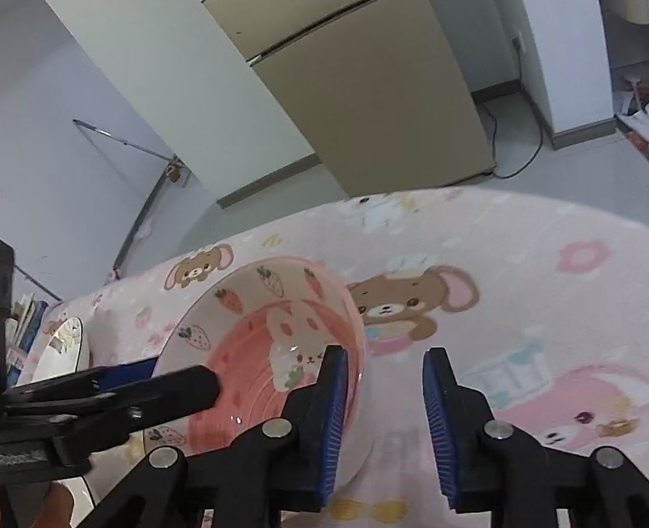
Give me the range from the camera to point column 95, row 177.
Point column 95, row 177 appears at a camera distance of 2612 mm.
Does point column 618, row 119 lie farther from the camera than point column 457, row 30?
no
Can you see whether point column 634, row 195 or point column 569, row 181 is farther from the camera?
Ranking point column 634, row 195 and point column 569, row 181 by depth, the farther comes out as point column 569, row 181.
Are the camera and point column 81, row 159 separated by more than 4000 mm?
no
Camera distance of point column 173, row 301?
Point column 173, row 301 is at a depth of 346 mm.
